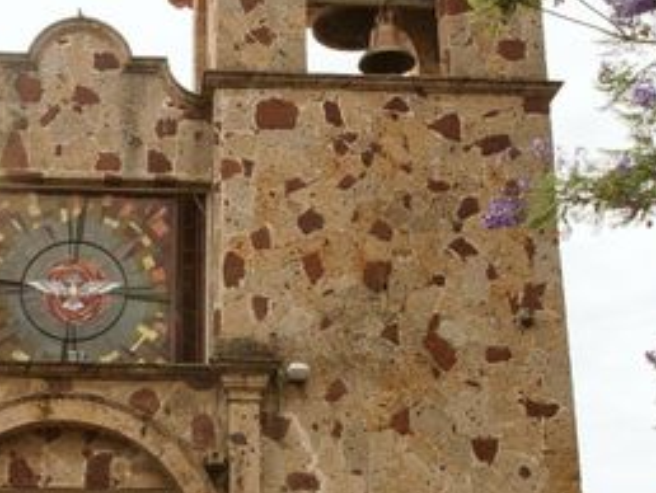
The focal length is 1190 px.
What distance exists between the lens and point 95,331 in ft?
37.8

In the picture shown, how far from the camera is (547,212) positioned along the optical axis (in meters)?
8.64

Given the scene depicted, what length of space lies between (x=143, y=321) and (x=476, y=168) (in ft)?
12.3

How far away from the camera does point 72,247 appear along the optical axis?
11.9 m

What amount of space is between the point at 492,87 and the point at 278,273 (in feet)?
10.1

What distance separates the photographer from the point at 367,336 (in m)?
11.6

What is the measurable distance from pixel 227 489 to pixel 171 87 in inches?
172

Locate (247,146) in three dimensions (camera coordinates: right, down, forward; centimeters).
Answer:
(-83, -101, 1219)

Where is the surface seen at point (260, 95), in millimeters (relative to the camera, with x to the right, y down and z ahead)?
(-709, -1550, 12428)

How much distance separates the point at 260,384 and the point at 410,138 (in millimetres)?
3195

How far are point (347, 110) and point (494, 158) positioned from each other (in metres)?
1.59

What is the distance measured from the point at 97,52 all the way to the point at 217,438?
438 centimetres

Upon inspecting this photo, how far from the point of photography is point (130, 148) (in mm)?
12278

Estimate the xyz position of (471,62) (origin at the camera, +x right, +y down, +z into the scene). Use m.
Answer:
(1.50, -1.94, 13.09)

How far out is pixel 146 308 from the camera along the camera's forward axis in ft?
38.6

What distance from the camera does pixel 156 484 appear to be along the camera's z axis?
10.9 m

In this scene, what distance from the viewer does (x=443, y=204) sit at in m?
12.3

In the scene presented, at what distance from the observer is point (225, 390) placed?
10987 mm
